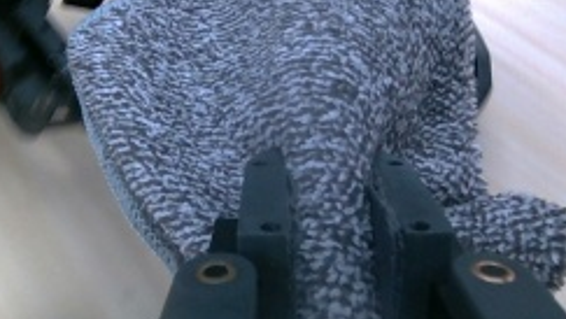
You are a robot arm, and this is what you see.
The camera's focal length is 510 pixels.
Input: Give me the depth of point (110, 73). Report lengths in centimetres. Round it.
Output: The z-distance from the camera to point (110, 73) is 10 cm.
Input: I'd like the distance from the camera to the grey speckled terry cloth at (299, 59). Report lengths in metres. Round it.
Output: The camera is separated from the grey speckled terry cloth at (299, 59) by 0.10 m.
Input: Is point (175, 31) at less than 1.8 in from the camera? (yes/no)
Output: No
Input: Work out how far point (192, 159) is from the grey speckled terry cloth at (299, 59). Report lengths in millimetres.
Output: The segment joining point (192, 159) and the grey speckled terry cloth at (299, 59) has a length of 29 mm.
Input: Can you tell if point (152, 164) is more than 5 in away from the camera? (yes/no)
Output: No
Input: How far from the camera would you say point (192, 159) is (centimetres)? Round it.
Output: Point (192, 159) is at a depth of 10 cm.
